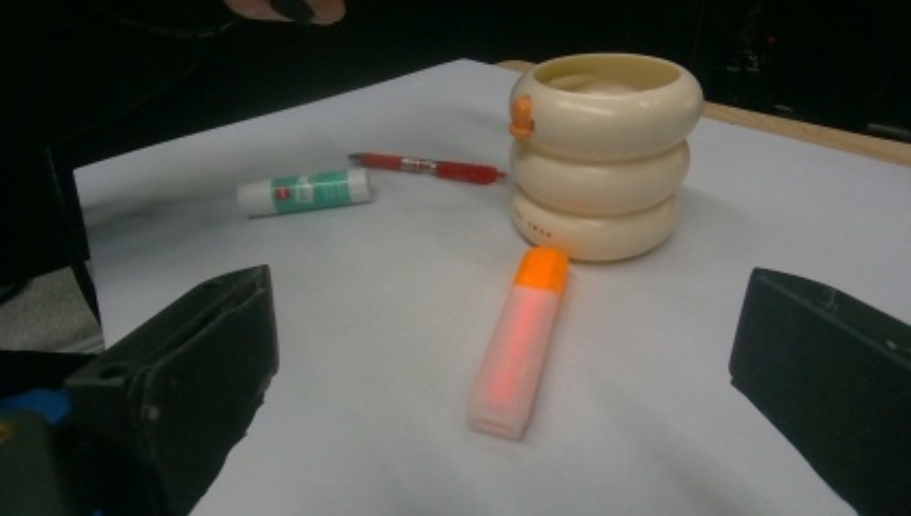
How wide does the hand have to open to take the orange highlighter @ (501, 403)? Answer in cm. 2.6 centimeters
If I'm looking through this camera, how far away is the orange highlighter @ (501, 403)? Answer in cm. 18.8 centimeters
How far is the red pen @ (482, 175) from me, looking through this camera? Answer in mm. 367 millimeters
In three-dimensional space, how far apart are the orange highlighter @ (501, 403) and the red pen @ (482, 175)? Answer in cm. 21.7 centimeters
